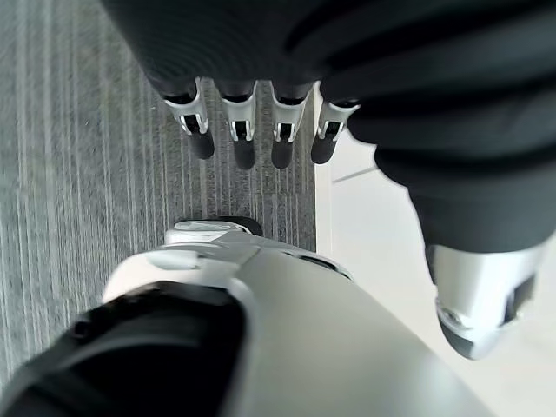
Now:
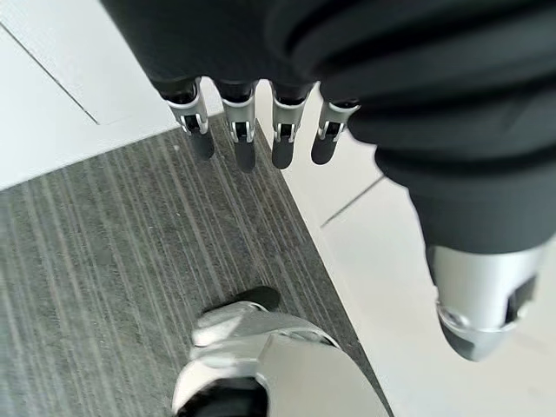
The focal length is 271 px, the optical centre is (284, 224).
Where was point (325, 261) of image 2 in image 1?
[318, 219]
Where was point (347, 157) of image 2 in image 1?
hidden
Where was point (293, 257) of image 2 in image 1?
[289, 203]
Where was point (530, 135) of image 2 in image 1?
on the gripper
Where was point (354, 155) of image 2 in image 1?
hidden
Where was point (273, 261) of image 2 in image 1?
[268, 199]
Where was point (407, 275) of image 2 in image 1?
[409, 259]
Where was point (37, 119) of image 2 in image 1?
out of view
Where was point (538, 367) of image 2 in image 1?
[504, 380]
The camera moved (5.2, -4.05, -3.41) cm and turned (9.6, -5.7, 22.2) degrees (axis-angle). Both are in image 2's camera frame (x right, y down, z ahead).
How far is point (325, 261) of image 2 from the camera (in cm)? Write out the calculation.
In image 1: (318, 219)
Lens distortion: small
With the camera's turn undone = (318, 219) rotated by (-9.6, 5.7, -22.2) degrees = (350, 246)
Shift in x = 350 − 325 = 25 px
Pixels from centre = 350 − 284 = 66 px
Depth = (focal length × move right − pixels from centre × move ahead) / shift = (271 × 5.2 − 66 × (-3.41)) / 25 = (1409.2 − (-225.06)) / 25 = 1634.26 / 25 = 65.4 cm
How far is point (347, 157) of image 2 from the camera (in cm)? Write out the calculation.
In image 1: hidden, so can't triangulate
Estimated depth ≈ 41.9 cm
